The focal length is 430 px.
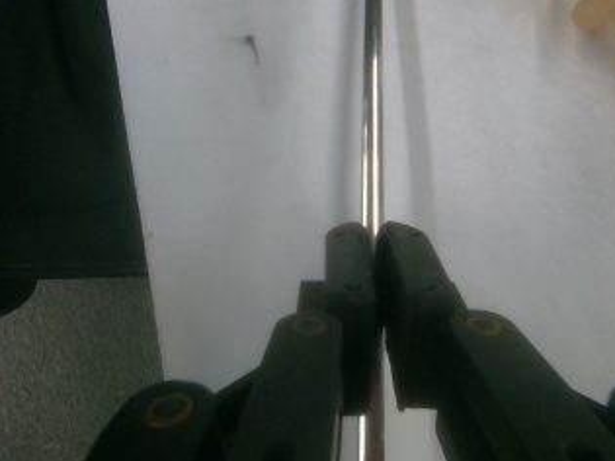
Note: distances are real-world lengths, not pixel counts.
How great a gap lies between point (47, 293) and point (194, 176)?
91.3 centimetres

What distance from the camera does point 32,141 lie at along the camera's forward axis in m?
0.244

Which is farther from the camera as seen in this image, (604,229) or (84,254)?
(84,254)

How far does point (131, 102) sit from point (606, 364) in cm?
18.3

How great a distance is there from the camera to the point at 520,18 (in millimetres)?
126

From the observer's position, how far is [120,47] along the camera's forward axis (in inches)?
5.66

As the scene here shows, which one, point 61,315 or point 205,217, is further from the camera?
point 61,315

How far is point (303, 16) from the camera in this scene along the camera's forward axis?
0.442 ft

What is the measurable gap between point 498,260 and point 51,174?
0.824 feet

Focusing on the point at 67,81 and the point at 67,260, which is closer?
the point at 67,81

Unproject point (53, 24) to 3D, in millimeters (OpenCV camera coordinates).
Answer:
(-126, -103, 219)

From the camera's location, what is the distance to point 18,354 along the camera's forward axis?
0.929m

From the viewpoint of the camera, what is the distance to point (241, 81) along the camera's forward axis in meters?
0.140

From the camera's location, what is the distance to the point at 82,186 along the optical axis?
0.267 m

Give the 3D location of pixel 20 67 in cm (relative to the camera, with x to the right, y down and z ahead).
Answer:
(-14.5, -8.3, 22.4)

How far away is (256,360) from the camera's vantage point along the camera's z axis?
6.03 inches

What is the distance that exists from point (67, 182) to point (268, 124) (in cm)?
18.0

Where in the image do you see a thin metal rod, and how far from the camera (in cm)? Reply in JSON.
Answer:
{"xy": [371, 112], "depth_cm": 13.3}
